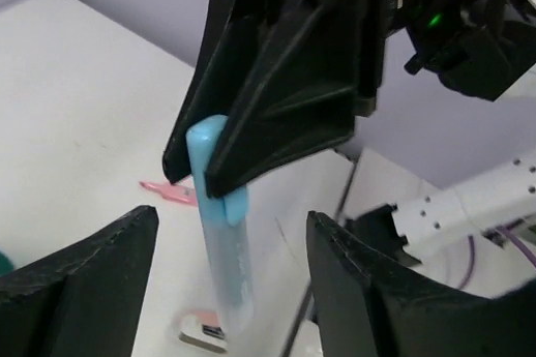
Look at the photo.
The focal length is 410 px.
Need depth of the light-blue marker from the camera. Answer in inches. Leave out the unit.
Answer: 6.7
